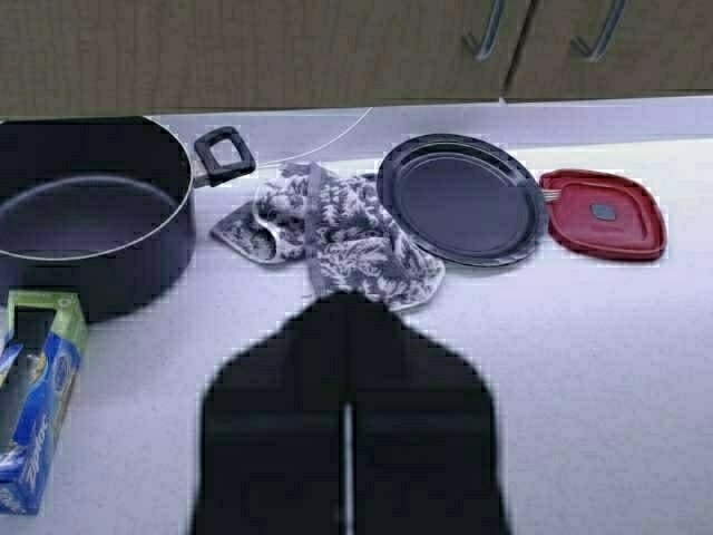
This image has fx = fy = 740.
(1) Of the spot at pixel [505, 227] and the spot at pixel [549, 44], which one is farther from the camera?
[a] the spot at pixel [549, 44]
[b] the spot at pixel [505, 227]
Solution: b
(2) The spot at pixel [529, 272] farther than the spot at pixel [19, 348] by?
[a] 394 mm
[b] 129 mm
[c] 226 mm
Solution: c
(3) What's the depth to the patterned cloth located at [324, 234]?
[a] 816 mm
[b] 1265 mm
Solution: a
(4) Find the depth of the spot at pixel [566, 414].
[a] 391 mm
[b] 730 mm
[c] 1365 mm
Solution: b
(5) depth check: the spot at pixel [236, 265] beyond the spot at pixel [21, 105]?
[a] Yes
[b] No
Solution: a
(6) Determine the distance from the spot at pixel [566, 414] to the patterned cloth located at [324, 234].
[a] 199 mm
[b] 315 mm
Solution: b
